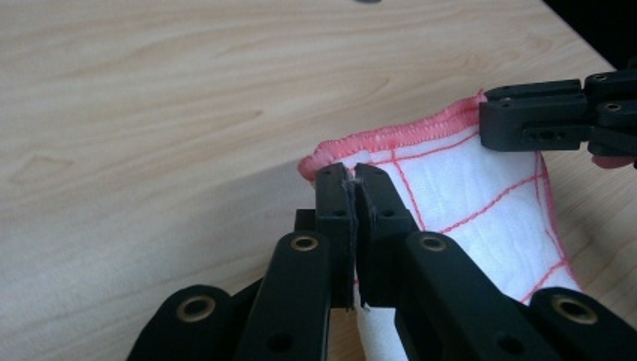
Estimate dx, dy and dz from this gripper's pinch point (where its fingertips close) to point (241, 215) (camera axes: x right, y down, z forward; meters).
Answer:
(-0.046, 0.009, 0.038)

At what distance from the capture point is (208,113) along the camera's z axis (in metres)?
0.174

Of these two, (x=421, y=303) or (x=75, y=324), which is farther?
(x=75, y=324)

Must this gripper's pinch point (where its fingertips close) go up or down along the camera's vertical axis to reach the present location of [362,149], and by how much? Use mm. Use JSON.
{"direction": "up", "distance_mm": 19}

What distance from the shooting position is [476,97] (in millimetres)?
157

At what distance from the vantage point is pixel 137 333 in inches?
4.67

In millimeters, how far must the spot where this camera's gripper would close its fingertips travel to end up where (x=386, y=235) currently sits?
38

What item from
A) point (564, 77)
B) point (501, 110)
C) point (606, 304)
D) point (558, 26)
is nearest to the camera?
point (501, 110)

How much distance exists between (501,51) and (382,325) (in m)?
0.289

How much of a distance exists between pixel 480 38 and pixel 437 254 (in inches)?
11.70

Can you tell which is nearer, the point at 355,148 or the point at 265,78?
the point at 355,148

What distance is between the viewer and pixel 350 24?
25.0 cm

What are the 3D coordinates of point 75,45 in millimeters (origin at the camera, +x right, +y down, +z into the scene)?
(-129, -72, 172)

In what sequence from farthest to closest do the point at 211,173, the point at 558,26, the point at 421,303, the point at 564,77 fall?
the point at 558,26, the point at 564,77, the point at 211,173, the point at 421,303

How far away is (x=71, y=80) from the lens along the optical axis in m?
0.161

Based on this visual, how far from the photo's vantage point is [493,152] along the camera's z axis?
0.526 feet

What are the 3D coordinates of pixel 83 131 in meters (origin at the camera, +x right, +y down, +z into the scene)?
(-0.109, -0.023, 0.150)

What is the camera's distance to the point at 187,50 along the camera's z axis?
0.192 metres

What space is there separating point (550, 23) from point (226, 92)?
374 mm

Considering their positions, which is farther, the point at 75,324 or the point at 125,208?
the point at 125,208

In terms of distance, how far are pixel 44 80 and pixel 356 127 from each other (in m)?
0.163

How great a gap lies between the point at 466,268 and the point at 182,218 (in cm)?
12.0

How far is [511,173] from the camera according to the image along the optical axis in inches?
6.33

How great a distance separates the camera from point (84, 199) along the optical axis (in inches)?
5.35

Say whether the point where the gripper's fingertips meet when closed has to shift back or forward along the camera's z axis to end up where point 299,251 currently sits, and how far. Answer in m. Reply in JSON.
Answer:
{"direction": "back", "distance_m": 0.044}

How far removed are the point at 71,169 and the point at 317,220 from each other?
0.408ft

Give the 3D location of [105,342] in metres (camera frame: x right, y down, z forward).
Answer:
(-0.076, 0.057, 0.115)
